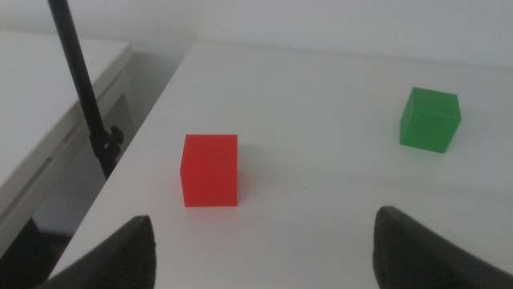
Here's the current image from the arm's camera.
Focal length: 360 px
Sideways bump of the red cube at pixel (x=210, y=170) with the gripper: trailing edge is right or left, camera view?

Right

Suppose the robot is aiming for the red cube at pixel (x=210, y=170) but is positioned above the green cube at pixel (x=430, y=119) by mistake. To fix this, should it move right or left?

Left

Sorting by position in the frame with the highest in the image listed first, which of the red cube at pixel (x=210, y=170) or the green cube at pixel (x=430, y=119) comes first?

The green cube

Is the green cube at pixel (x=430, y=119) inside a full-height crop that spans from the image's right edge to the gripper?

Yes

